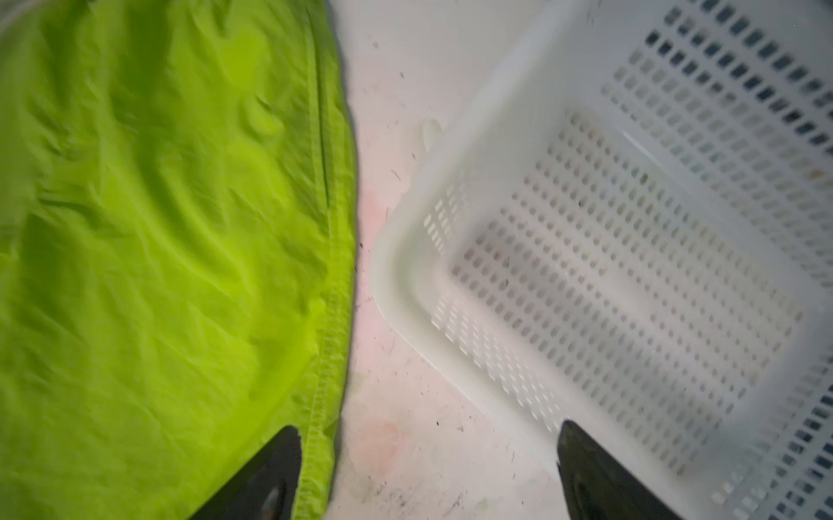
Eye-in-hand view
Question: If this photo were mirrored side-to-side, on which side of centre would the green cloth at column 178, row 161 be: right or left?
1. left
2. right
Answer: 2.

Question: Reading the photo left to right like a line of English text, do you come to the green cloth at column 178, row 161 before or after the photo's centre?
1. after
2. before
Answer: 2.

